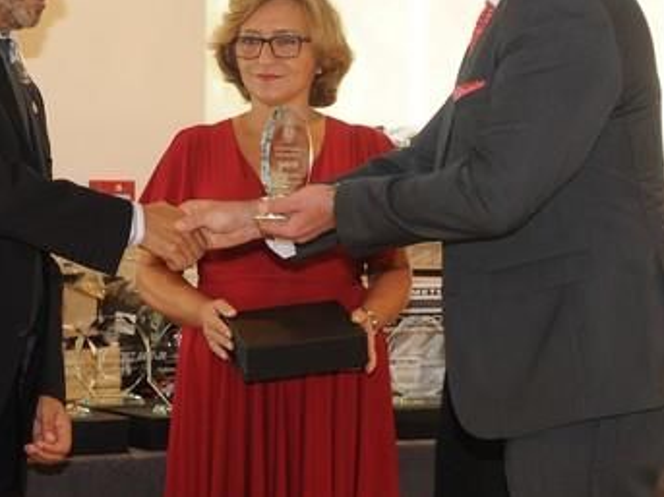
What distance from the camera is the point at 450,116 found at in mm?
2996

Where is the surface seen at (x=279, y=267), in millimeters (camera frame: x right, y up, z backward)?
(-113, -42, -3951)

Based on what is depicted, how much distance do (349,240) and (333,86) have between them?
3.74 ft

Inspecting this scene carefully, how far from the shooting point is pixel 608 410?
2739mm

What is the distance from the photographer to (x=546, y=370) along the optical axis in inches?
109

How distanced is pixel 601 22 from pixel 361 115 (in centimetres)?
252

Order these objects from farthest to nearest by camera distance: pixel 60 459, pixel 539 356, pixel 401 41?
pixel 401 41 > pixel 60 459 > pixel 539 356

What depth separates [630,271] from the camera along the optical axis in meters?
2.77

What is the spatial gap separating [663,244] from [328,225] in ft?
2.29

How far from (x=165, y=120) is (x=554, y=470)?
2.40 meters

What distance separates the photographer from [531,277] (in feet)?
9.21

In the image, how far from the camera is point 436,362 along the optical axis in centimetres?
463

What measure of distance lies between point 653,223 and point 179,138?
150 centimetres

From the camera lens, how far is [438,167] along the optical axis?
118 inches

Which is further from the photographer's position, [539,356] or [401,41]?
[401,41]

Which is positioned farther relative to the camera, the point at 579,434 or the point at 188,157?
the point at 188,157

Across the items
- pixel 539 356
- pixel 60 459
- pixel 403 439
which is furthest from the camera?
pixel 403 439

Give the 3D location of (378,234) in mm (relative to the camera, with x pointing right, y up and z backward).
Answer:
(77, 23, -3047)

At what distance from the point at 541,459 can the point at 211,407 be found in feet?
4.09

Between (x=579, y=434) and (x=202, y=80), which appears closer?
(x=579, y=434)

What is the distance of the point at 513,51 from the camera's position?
2.81 m

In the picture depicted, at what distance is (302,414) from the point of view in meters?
3.92

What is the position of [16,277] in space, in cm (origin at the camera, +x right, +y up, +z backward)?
(-55, -5, -321)
